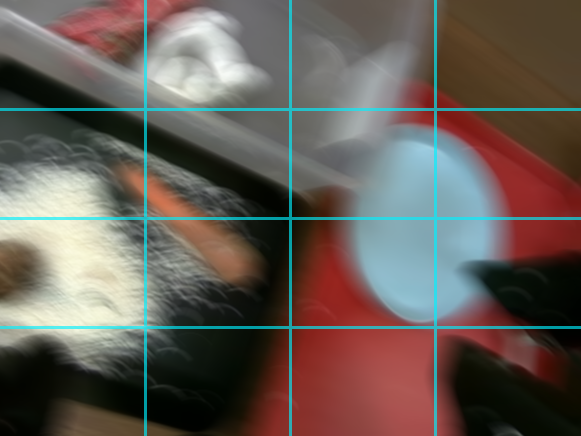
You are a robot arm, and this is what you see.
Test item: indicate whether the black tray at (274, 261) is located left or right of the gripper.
Right.

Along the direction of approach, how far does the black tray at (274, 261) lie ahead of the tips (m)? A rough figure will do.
0.20 m.

